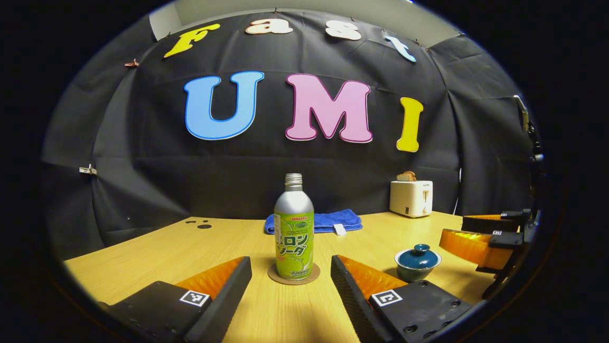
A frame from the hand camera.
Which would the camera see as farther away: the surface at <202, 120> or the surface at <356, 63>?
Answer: The surface at <356, 63>
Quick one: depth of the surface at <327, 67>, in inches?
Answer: 19.4 in
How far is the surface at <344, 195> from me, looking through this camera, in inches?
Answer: 20.1 in
